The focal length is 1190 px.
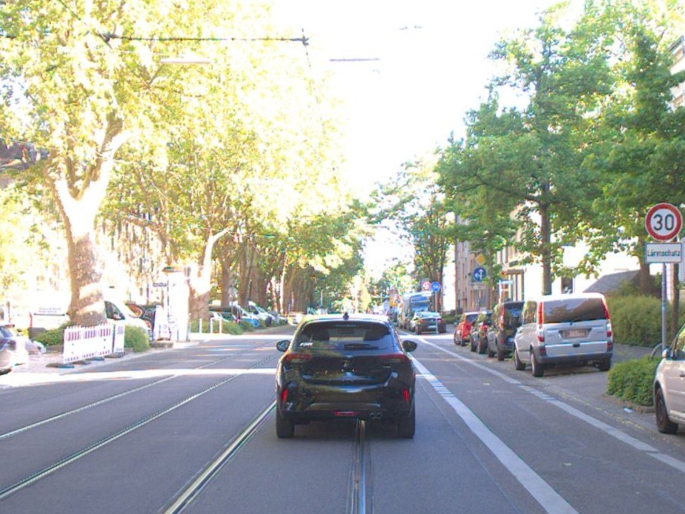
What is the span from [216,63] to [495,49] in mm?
12055

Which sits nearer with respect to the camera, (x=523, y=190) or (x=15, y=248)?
(x=523, y=190)

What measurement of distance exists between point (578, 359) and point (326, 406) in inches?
624

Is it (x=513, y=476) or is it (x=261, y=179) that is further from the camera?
(x=261, y=179)

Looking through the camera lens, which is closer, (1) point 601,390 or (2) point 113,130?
(1) point 601,390

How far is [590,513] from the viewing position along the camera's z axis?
9358mm

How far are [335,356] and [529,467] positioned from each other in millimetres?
2823

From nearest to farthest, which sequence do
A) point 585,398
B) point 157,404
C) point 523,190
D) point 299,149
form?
point 157,404 < point 585,398 < point 523,190 < point 299,149

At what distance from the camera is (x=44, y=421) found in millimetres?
17515

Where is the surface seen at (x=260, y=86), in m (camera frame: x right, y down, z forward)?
(-3.35, -6.69, 49.61)

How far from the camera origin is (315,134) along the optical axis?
76680mm

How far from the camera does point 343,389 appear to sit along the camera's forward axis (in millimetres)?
13574

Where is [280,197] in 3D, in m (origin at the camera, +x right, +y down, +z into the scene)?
(-3.89, -3.56, 75.27)

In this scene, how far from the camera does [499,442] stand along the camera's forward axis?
1414 centimetres

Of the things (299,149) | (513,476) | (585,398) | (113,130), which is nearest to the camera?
(513,476)

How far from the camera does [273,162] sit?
244ft

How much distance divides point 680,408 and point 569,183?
1930 cm

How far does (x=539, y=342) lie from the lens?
28257mm

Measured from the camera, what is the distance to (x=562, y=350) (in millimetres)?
28166

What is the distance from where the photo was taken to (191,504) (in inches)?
388

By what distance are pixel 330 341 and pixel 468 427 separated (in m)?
3.23

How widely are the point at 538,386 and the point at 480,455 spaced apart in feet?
44.9

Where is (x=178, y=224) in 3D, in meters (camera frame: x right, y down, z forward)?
(-10.60, -2.00, 77.87)
